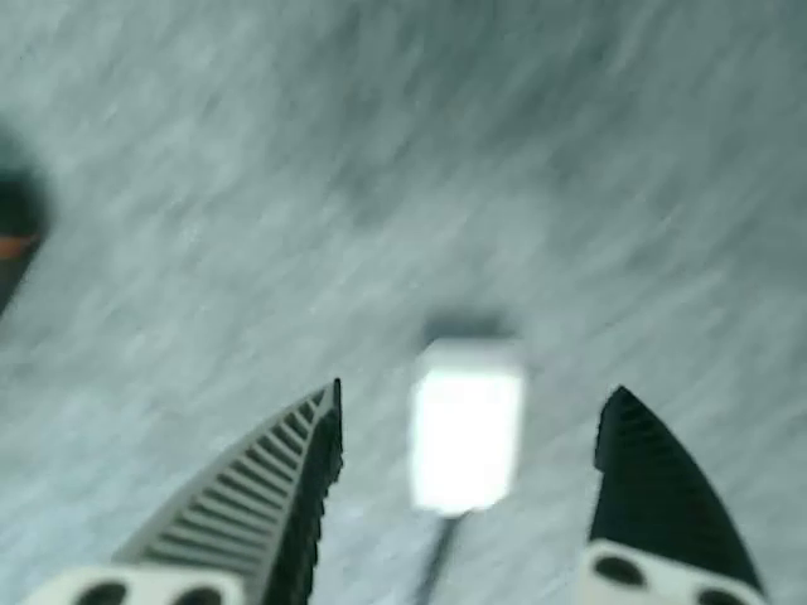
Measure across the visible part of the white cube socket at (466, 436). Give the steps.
Physical size ≈ 5.8 cm
Edges: (461, 513), (473, 340)
Size in pixels = √((473 − 461)² + (513 − 340)²) = 173 px
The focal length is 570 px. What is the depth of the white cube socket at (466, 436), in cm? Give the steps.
Distance = focal length × physical size / size in pixels = 570 × 5.8 / 173 = 19.1 cm
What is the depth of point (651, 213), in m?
0.17
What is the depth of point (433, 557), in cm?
22.0
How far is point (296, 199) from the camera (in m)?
0.18
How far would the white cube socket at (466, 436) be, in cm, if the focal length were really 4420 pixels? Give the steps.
Distance = focal length × physical size / size in pixels = 4420 × 5.8 / 173 = 148.2 cm
